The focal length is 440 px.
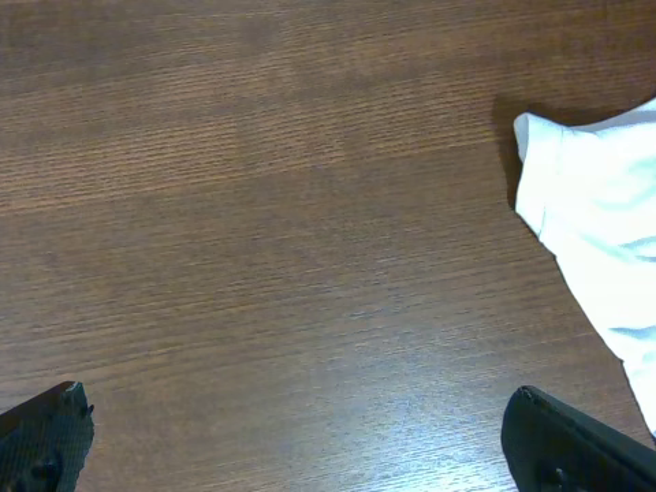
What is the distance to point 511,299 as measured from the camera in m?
0.281

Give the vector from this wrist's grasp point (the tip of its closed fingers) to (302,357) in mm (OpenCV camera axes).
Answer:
(-8, 30, 164)

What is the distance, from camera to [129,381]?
24.2cm

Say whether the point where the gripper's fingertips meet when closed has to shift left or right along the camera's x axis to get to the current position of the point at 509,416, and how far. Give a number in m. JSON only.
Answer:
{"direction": "right", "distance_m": 0.046}

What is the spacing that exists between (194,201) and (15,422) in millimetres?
191

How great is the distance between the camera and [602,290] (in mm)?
289

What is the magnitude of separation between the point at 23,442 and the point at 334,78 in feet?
0.792

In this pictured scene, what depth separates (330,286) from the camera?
0.262 meters

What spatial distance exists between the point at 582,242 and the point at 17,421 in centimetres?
30.1

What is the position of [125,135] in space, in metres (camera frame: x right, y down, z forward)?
(-0.116, -0.063, 0.244)

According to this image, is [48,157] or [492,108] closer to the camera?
[48,157]

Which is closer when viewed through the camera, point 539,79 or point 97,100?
point 97,100

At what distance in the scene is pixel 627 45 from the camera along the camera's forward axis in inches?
11.67

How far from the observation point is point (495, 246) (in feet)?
0.916

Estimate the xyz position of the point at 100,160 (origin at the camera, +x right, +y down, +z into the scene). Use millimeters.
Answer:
(-129, -48, 241)

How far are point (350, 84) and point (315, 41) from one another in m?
0.033

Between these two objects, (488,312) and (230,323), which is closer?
(230,323)

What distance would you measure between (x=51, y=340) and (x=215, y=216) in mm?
115

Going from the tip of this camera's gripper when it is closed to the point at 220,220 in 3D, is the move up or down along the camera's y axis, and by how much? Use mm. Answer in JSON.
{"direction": "up", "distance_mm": 49}

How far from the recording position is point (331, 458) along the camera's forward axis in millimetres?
261

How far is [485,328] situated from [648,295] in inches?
4.26

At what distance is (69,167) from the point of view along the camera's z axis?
23.9cm

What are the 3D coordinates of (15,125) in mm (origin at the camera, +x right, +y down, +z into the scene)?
(-175, -68, 234)

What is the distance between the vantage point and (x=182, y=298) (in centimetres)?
24.8

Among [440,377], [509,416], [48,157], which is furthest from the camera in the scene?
[440,377]

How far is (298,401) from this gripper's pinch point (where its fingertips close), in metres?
0.173

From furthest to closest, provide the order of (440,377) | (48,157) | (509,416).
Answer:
(440,377) > (48,157) > (509,416)
